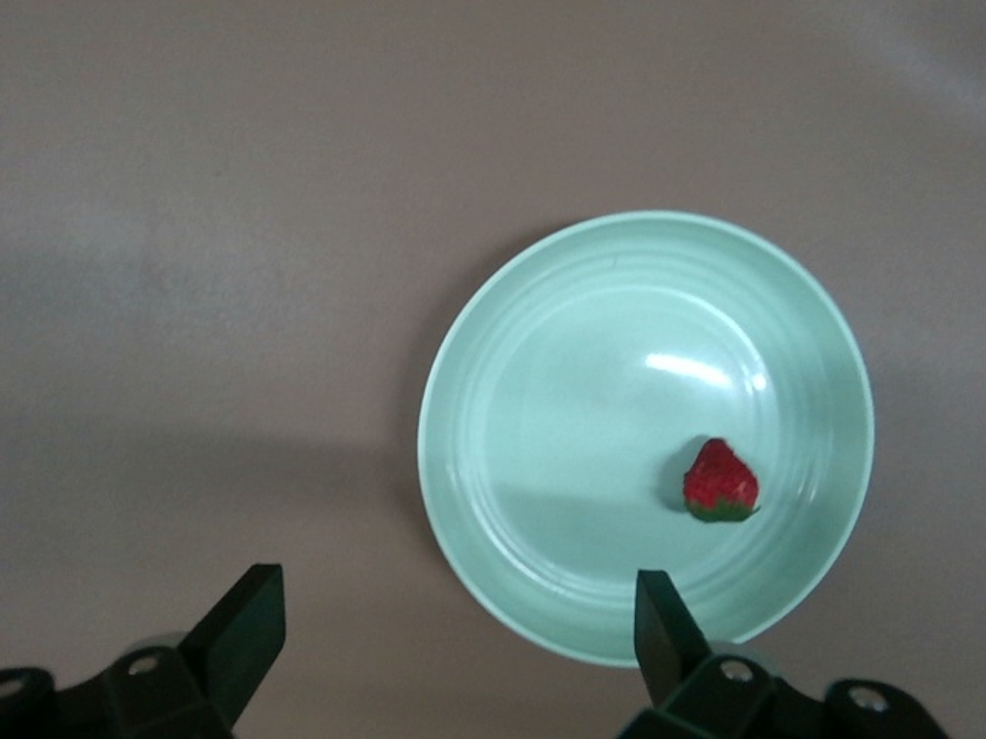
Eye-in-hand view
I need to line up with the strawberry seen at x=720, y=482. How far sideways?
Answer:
Right by 10.4 cm
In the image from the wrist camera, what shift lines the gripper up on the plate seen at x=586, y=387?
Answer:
Right by 5.0 cm / up by 4.8 cm
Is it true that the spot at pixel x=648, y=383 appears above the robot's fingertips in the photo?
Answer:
Yes
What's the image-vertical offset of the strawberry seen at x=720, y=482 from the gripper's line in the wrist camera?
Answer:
Up by 0.9 cm
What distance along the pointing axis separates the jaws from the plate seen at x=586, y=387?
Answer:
About 11.2 cm
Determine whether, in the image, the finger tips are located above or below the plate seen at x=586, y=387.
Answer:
Below
